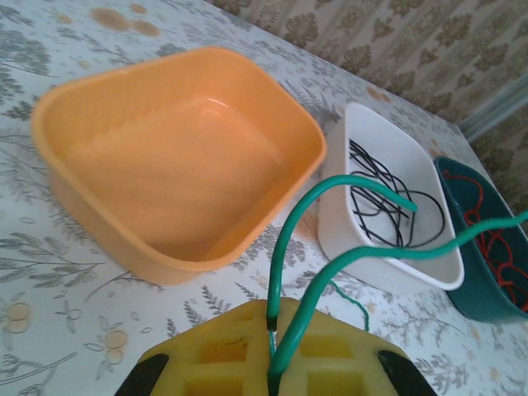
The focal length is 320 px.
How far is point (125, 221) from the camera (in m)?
0.247
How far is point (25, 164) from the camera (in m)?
0.235
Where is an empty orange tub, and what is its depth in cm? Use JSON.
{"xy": [182, 157], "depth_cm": 31.0}
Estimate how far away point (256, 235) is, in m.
0.225
